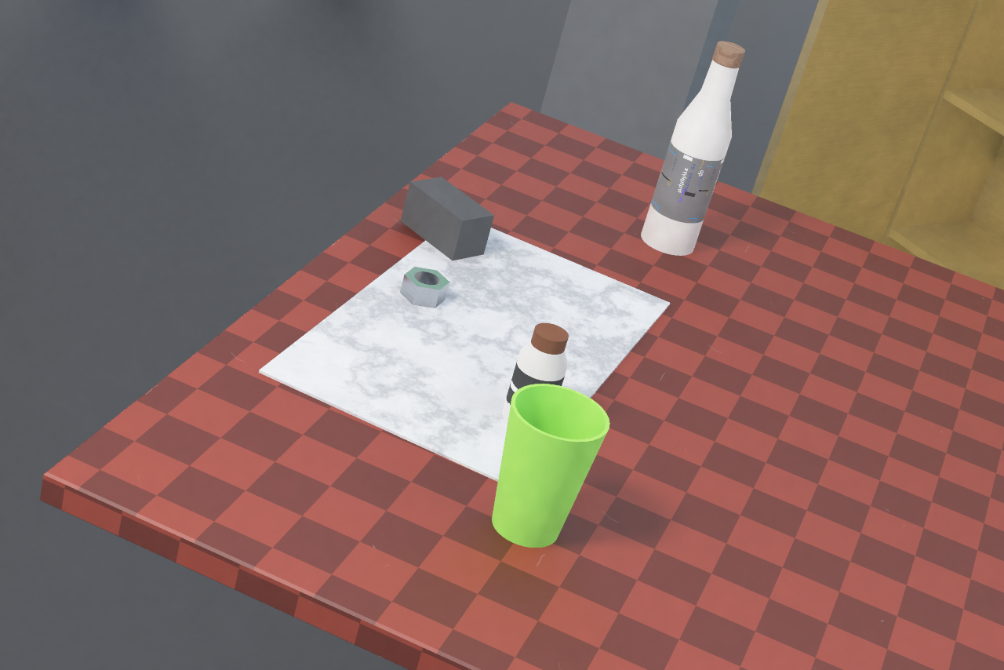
Question: how far between the block @ (447, 218) and the bottle @ (694, 159)
Answer: Close to 0.28 metres.

Question: Quick sanity check: the surface at (25, 438) more than 1.1 metres out from the camera? (yes/no)
Answer: Yes.

Question: The nut @ (424, 287) is how far from the camera?
Answer: 1.65 metres, roughly.

Question: how far away is the bottle @ (694, 159) from the camera in this shot
Answer: I'd estimate 1.85 metres.

Question: depth of the cup @ (545, 461)
Answer: The depth is 1.33 metres.

Question: farther from camera: the block @ (447, 218) or the surface at (536, 509)?
Answer: The more distant is the block @ (447, 218).

